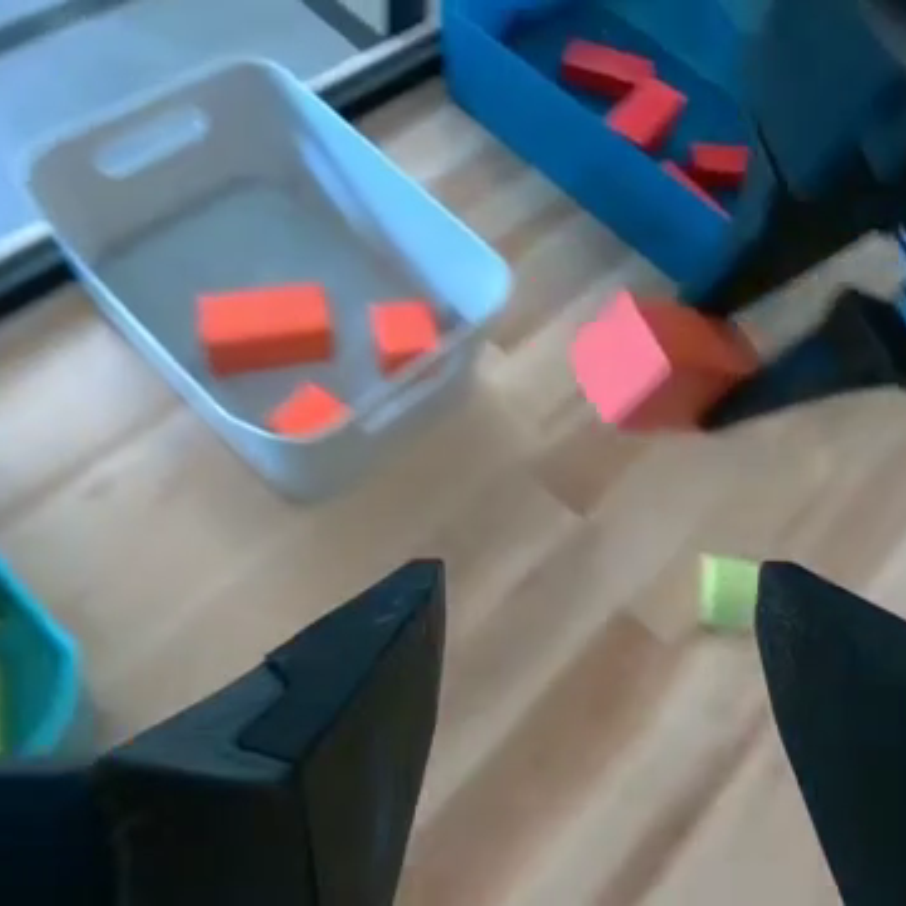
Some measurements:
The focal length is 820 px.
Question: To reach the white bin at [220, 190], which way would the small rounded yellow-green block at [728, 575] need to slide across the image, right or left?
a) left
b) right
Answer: a

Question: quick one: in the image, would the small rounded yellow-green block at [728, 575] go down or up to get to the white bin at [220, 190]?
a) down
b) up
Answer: b

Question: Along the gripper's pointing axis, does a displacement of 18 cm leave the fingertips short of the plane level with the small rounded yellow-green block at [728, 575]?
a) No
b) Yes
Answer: b

